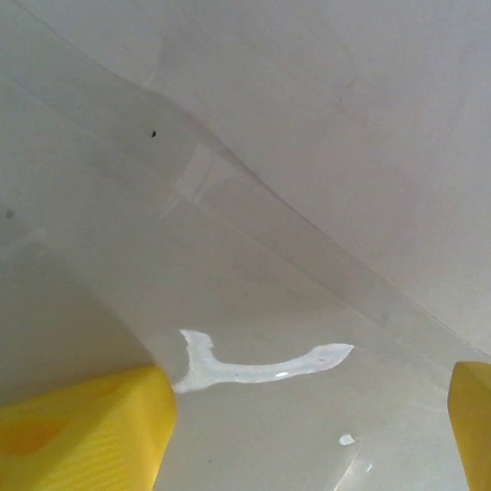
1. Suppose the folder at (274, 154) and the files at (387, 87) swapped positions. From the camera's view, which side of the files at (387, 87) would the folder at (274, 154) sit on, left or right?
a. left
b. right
b. right
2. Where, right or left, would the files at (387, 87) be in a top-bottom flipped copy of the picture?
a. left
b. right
b. right
